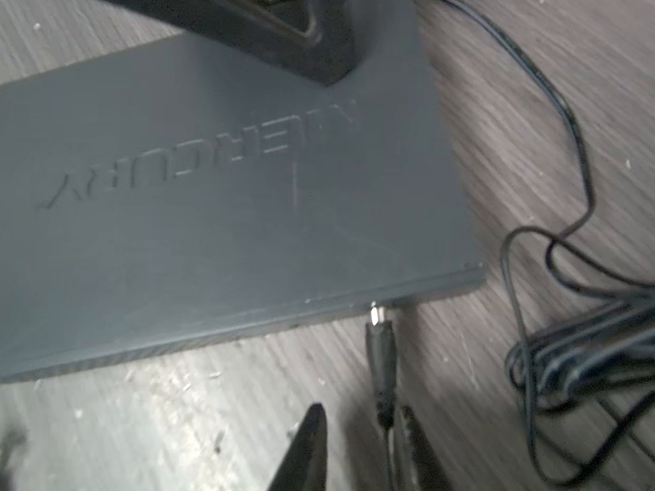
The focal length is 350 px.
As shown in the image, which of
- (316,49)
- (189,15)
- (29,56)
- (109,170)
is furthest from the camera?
(29,56)

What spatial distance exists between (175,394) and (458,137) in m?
0.129

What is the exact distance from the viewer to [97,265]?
4.78 inches

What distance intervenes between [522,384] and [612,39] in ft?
0.398

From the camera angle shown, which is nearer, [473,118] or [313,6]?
[313,6]

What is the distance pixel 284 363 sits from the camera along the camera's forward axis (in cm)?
12.0

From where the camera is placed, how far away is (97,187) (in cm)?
13.0

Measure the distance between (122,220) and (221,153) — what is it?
0.038 meters

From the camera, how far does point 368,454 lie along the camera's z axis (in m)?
0.107

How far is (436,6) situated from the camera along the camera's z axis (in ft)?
0.451

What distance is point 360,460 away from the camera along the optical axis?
0.107 metres

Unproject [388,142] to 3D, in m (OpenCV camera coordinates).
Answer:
(0.019, -0.030, 0.106)

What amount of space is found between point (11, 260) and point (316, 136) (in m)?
0.110

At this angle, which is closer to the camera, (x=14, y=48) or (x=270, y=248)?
(x=270, y=248)

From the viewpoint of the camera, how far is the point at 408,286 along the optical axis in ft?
0.306

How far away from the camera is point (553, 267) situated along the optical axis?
0.105 meters

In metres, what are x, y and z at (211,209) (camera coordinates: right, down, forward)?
(-0.037, -0.011, 0.117)

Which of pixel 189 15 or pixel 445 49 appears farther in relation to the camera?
pixel 445 49

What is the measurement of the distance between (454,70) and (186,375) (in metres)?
0.142

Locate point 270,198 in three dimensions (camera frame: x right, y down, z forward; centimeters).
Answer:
(-1.7, -1.4, 11.3)

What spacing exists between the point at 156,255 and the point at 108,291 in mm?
18

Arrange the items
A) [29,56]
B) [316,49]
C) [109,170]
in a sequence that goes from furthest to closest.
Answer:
[29,56] → [109,170] → [316,49]

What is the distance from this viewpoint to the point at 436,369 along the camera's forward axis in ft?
0.351
